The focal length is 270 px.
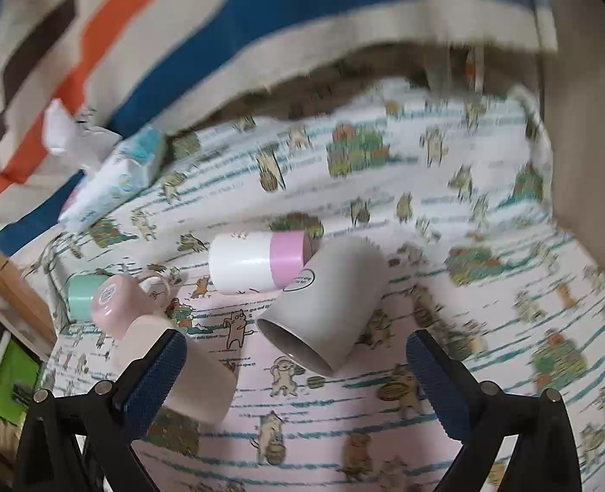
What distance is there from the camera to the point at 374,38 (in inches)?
9.11

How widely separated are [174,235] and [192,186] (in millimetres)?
81

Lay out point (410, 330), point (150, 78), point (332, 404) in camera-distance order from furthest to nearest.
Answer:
point (150, 78) > point (410, 330) > point (332, 404)

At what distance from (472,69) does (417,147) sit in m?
0.127

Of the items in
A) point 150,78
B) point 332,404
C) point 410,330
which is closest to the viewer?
point 332,404

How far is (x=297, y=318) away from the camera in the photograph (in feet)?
0.605

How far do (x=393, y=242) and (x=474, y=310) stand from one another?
5.34 inches

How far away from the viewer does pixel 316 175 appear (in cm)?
29.8

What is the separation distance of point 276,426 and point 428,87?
1.428ft

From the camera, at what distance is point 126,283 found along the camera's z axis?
0.909 ft

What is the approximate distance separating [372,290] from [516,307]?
0.540 feet

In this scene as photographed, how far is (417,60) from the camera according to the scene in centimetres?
32.9

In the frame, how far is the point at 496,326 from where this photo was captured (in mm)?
199

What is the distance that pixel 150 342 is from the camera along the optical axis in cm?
17.2

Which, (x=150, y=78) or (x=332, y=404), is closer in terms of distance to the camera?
(x=332, y=404)

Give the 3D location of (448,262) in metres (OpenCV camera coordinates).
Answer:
(0.171, 0.018, 0.276)

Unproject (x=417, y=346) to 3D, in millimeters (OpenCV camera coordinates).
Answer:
(48, 41, 97)

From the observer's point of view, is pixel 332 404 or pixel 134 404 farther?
pixel 332 404

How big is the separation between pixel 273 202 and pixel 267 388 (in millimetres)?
209

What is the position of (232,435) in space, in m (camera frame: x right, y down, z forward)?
(-0.065, 0.176, 0.194)

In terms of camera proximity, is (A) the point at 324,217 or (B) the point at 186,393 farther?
(A) the point at 324,217

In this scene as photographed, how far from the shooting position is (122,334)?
0.859ft

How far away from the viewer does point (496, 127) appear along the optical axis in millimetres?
258
